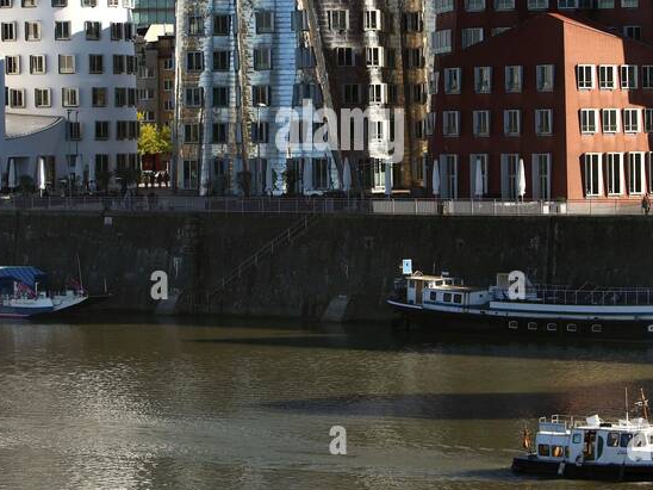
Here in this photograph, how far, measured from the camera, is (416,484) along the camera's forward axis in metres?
69.6

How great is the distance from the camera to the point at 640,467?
69701mm

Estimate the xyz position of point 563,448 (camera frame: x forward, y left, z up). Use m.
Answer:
(70.89, -8.76, -7.54)

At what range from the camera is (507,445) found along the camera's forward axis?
76.0m

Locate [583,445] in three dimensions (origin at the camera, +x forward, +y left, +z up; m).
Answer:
(70.57, -9.47, -7.38)

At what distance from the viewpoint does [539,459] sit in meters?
70.8

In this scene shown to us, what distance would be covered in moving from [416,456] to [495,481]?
510cm

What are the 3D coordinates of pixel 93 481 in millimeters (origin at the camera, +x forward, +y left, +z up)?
(72176, 8761, -8869)

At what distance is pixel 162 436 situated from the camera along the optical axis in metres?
80.0

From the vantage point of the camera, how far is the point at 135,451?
77.3 m

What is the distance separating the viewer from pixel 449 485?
69.2 metres

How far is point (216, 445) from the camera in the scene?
77.7 meters

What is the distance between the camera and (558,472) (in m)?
70.5
